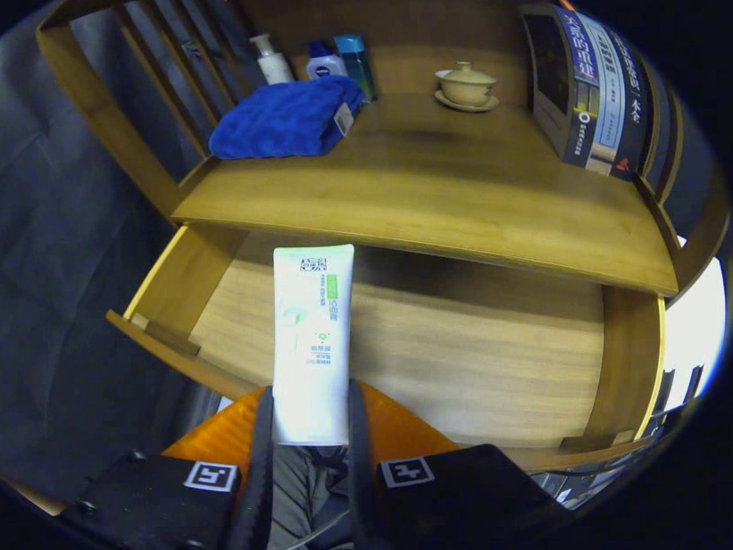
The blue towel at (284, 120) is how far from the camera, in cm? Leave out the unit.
28.4
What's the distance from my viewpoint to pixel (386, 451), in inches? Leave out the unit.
3.0
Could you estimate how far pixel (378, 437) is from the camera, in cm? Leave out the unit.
8.4
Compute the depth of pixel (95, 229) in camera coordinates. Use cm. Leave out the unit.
48.5
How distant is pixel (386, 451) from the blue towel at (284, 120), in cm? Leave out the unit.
35.3
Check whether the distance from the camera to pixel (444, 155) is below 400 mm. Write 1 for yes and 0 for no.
1
